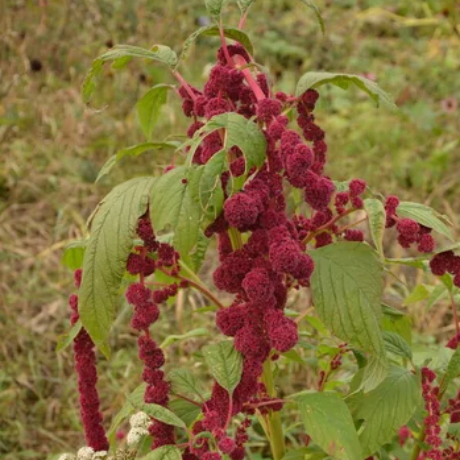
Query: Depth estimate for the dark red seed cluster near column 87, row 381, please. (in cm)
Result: 122.0
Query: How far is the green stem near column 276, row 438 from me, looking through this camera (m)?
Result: 1.305
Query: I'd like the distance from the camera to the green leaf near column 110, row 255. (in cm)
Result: 109.8
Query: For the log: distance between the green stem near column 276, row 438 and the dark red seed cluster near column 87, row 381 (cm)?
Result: 20.7
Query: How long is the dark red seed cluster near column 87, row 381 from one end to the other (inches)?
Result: 6.8
